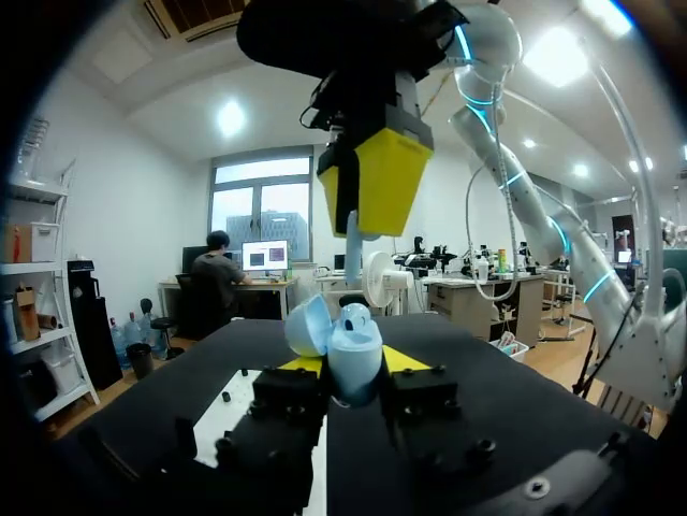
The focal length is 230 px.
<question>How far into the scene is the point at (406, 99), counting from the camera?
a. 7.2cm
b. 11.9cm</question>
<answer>a.</answer>
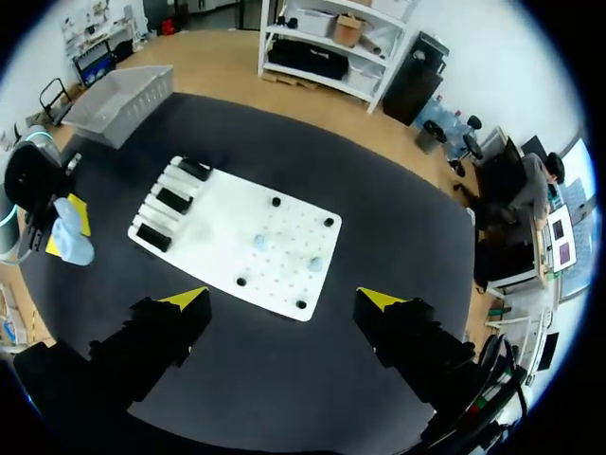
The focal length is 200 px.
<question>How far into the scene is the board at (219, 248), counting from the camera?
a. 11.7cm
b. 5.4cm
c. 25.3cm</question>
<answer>c.</answer>
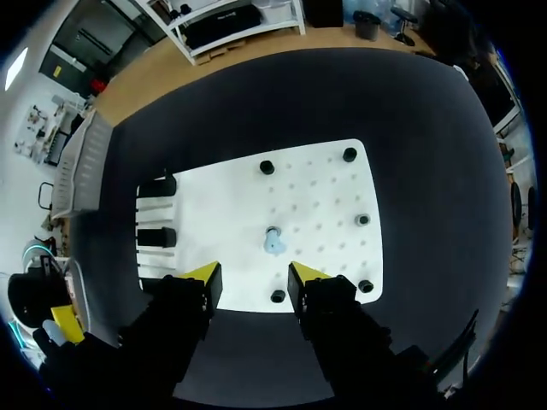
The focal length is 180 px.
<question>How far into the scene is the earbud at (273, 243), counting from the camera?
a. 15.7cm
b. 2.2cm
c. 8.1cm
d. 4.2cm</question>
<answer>a.</answer>
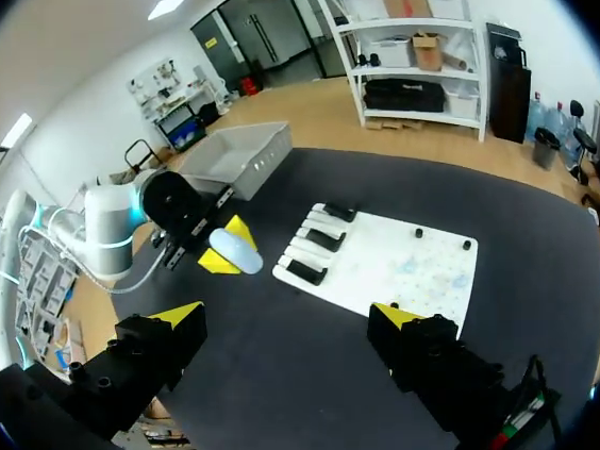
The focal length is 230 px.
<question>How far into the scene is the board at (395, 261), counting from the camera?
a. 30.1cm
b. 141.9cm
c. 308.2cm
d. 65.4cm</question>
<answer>a.</answer>
